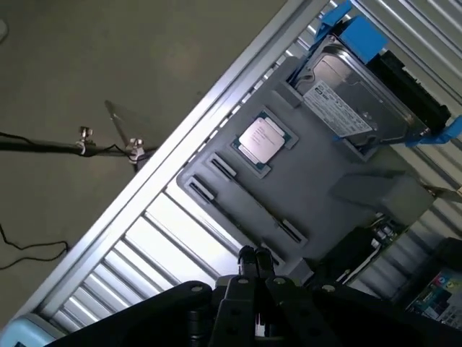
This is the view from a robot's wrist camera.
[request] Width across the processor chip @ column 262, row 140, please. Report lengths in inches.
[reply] Probably around 1.9 inches.
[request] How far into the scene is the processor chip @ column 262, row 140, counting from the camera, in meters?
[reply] 0.322 meters.
